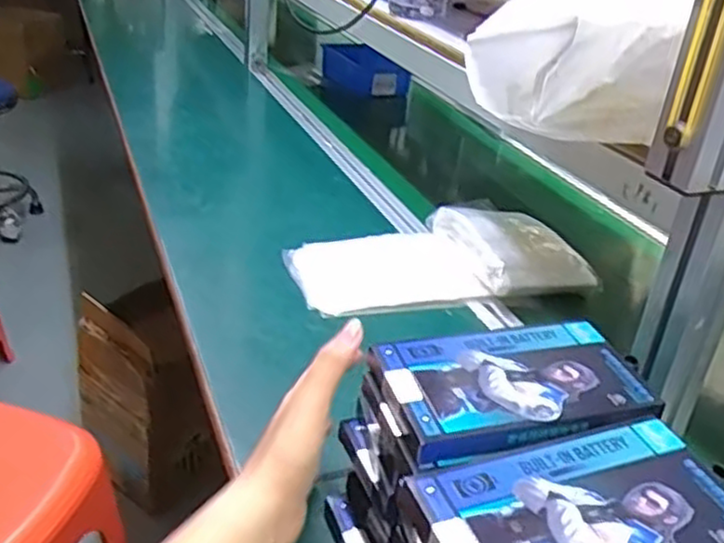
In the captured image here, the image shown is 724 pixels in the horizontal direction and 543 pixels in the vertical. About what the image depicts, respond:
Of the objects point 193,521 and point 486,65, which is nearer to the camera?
point 193,521

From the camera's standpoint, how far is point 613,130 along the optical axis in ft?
1.849

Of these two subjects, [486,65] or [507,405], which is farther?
[486,65]

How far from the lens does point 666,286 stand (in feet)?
1.757

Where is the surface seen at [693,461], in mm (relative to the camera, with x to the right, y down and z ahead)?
(183, 105, 412)

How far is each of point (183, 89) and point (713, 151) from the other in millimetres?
2239

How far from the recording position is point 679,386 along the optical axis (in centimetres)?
55.6

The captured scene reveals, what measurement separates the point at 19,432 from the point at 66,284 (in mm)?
1497

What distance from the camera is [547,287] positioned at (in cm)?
80.6

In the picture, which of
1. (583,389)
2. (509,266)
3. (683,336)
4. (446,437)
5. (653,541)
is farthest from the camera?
(509,266)

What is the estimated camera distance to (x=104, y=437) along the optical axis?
141.0cm

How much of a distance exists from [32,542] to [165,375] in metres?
0.495

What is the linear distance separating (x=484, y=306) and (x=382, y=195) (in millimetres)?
321

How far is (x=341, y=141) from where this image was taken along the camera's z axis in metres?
1.263

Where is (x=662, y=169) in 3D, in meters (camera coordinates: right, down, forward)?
(0.193, -0.065, 0.479)

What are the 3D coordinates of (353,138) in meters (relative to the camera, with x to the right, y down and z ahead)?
(-0.015, -0.230, 1.285)

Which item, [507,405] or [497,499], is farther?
[507,405]

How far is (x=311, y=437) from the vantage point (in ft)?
1.417

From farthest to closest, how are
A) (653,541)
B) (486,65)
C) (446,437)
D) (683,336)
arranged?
(486,65) > (683,336) > (446,437) > (653,541)

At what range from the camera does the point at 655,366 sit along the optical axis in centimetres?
55.5

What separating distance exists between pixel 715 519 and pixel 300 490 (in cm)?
22.1

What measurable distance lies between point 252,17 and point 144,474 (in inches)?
35.70

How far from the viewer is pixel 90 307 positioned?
1.317 m
